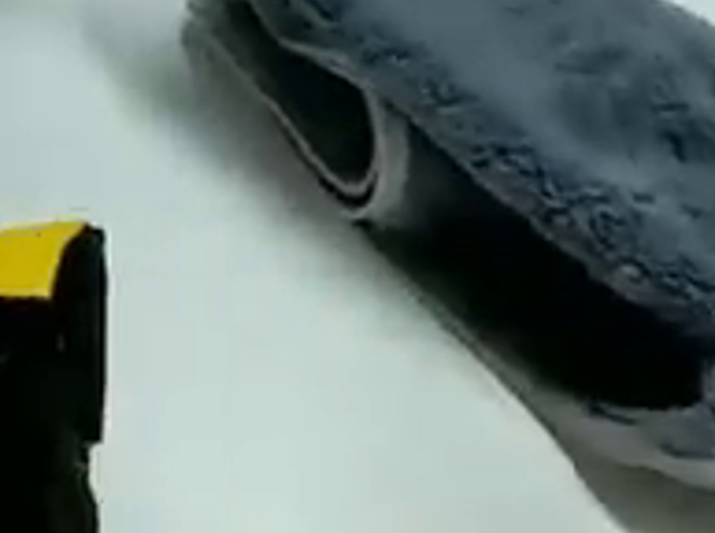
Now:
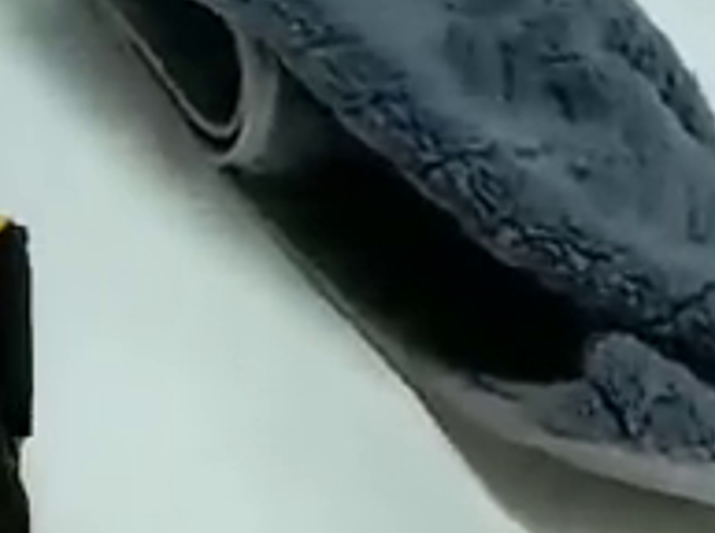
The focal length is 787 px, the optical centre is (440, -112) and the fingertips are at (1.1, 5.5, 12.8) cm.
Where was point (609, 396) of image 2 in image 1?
out of view
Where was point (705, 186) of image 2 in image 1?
out of view
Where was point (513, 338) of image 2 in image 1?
[633, 371]
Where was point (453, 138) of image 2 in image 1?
[574, 184]
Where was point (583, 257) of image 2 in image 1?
[698, 289]
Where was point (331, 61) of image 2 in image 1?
[457, 118]
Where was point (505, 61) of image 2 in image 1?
[618, 112]
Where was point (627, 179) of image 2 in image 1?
out of view
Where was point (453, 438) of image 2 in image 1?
[577, 464]
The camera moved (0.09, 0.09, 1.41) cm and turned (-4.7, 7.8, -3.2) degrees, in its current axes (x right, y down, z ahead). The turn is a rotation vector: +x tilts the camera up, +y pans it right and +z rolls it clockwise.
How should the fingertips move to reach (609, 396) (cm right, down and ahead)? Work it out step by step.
Same point in image 1: out of view, so can't triangulate
Depth by eye ~ 13.0 cm
Right of the camera ~ 3.4 cm
Down from the camera ~ 10.1 cm
Offset = (right, down, depth) - fingertips = (3.4, 10.1, 13.0) - (1.1, 5.5, 12.8) = (2.3, 4.6, 0.2) cm
Between the fingers? no
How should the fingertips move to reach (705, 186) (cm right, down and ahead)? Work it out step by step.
Same point in image 1: out of view, so can't triangulate
Depth by eye ~ 18.5 cm
Right of the camera ~ 6.9 cm
Down from the camera ~ 7.7 cm
Offset = (right, down, depth) - fingertips = (6.9, 7.7, 18.5) - (1.1, 5.5, 12.8) = (5.8, 2.2, 5.7) cm
Between the fingers? no
